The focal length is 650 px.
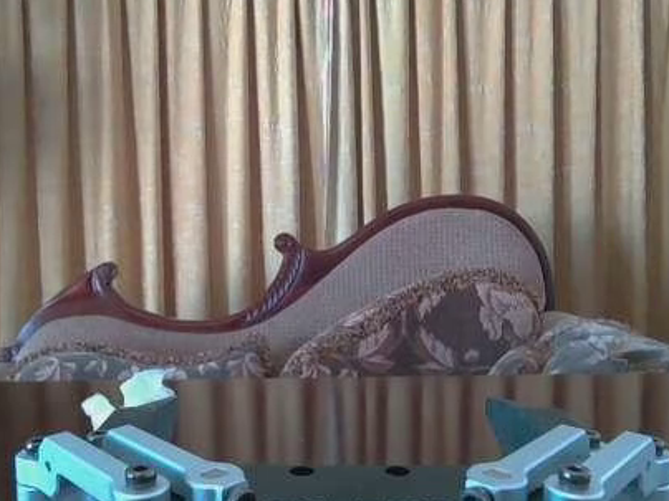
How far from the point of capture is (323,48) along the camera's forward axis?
247.8 centimetres

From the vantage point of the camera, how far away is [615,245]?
8.479ft

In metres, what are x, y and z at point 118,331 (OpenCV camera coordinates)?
(-0.645, 0.242, 1.899)

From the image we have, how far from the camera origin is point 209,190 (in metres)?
2.492

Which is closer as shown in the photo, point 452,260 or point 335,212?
point 452,260

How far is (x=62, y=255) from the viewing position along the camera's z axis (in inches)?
98.22

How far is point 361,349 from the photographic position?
170.6 cm

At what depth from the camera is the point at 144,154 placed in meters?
2.477

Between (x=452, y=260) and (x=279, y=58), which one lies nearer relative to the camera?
(x=452, y=260)

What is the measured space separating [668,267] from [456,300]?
1324 millimetres

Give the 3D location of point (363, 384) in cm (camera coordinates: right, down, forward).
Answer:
(3.3, 15.4, 74.2)

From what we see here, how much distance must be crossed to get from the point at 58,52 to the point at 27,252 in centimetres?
79.3

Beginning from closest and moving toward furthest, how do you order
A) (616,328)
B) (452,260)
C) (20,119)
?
(616,328), (452,260), (20,119)

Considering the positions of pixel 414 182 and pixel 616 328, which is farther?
pixel 414 182

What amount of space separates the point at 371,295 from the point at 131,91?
1.294m

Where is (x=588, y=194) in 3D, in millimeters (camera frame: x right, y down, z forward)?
(988, -219, 2570)

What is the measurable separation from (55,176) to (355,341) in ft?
4.842

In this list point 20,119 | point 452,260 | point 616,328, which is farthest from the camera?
point 20,119

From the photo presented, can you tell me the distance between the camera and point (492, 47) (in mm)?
2552

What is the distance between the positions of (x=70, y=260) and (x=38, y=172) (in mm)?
364

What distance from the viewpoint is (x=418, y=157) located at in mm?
2564

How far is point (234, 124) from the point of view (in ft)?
8.131

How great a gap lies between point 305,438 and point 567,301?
2208 mm
